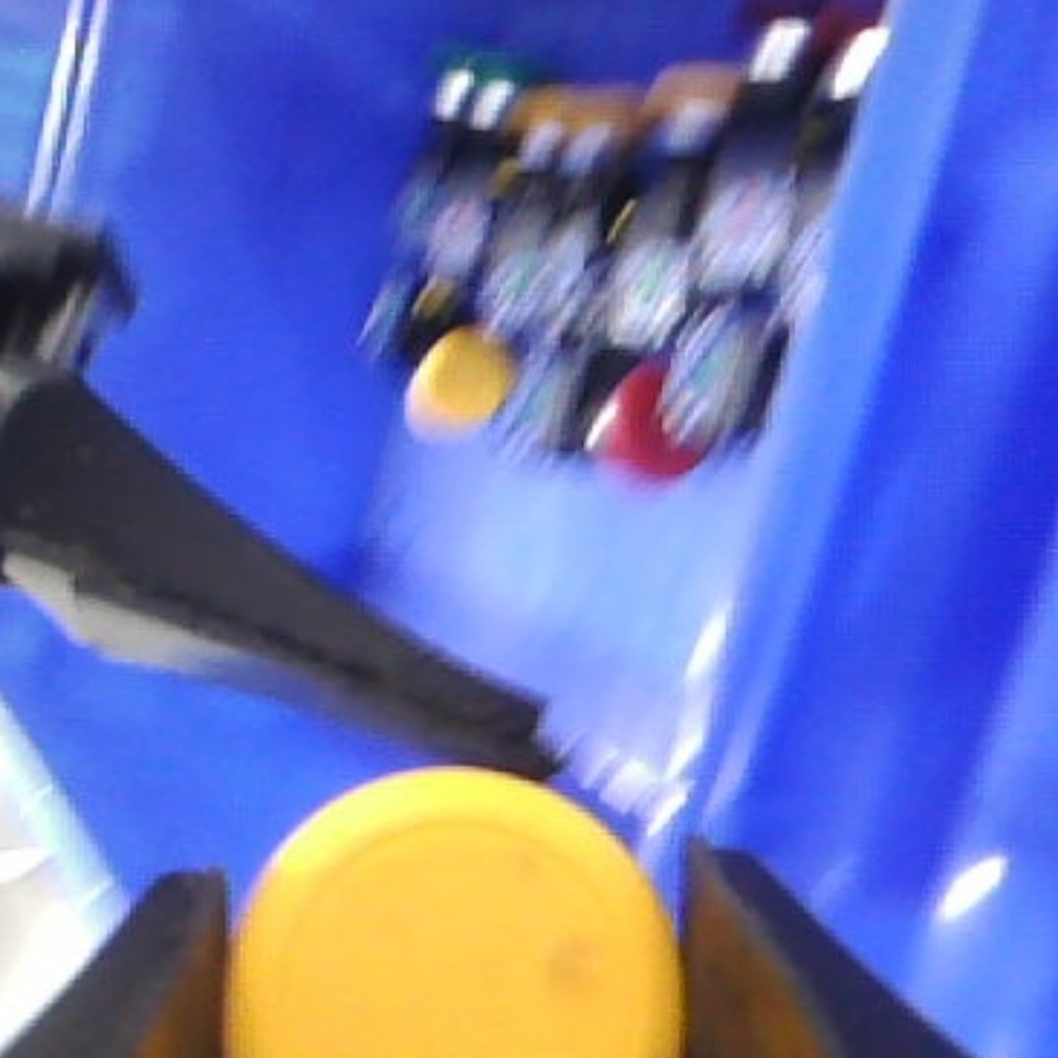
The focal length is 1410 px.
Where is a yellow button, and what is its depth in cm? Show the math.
Location: (452, 1001)
Edge pixels: (226, 1016), (680, 1016)
Apparent span = 680 - 226 = 454 px
Physical span ~ 3.3 cm
Distance = focal length * physical span / apparent span = 1410 * 3.3 / 454 = 10.2 cm
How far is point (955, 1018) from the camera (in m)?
0.139
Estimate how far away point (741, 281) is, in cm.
38.3
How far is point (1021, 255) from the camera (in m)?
0.164
